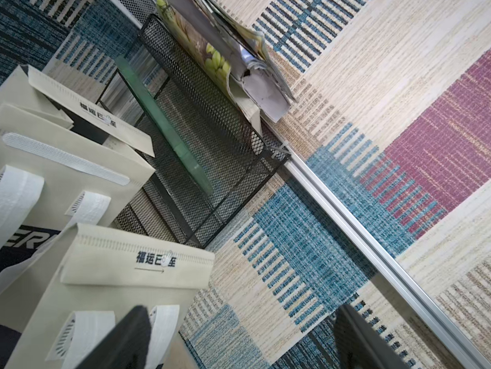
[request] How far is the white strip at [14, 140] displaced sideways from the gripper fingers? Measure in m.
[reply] 0.152 m left
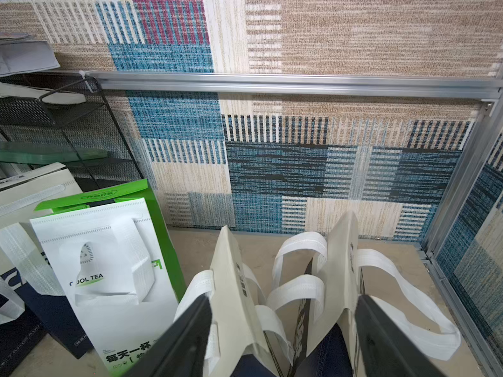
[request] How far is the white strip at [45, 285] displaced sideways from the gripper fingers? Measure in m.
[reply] 0.342 m left
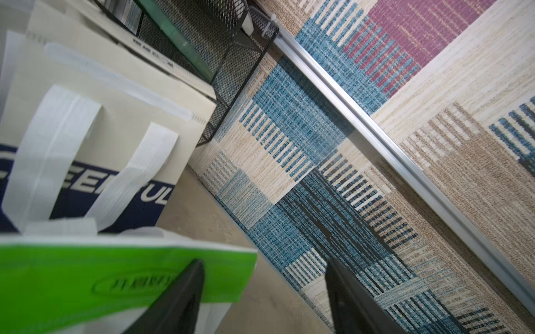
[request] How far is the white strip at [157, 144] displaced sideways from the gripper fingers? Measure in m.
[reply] 0.096 m left
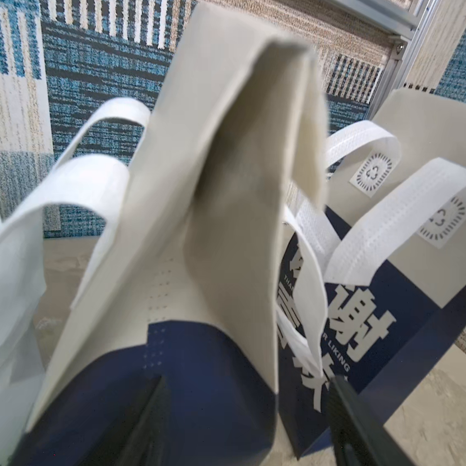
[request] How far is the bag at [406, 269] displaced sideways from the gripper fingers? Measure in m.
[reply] 0.103 m right
